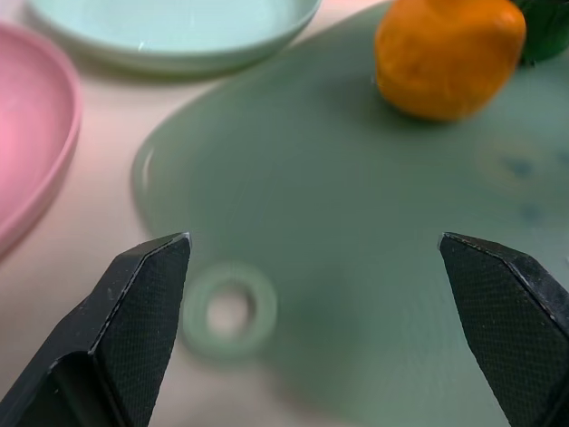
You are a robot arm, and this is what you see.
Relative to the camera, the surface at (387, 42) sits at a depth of 17.9 centimetres.
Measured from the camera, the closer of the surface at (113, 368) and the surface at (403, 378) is the surface at (113, 368).
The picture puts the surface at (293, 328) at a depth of 13.2 centimetres.
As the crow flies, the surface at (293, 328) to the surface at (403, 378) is 4.2 centimetres.
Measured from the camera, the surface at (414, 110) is 19.1 centimetres away.
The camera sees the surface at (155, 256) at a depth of 7.9 centimetres.
